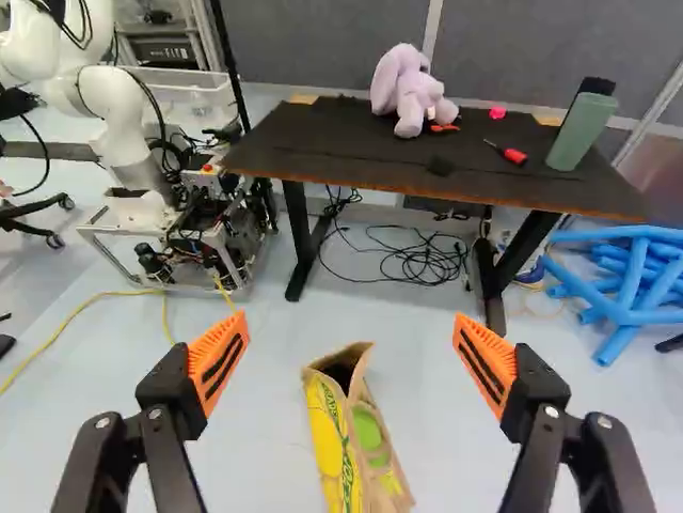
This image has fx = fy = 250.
The point at (400, 167) is how far from the camera? In millimetres, please. Leave out the unit. 677
closest to cam between the point at (278, 284) and the point at (498, 480)? point at (498, 480)
Quick one: the point at (424, 219) nearer the lens than the point at (288, 482)? (yes/no) No.
If I'm looking through this camera, how far away is the point at (239, 159)? In millimetres, please. Leave out the unit. 687
What distance separates the point at (395, 106) from the camera? In millimetres, please. Leave out the unit. 842
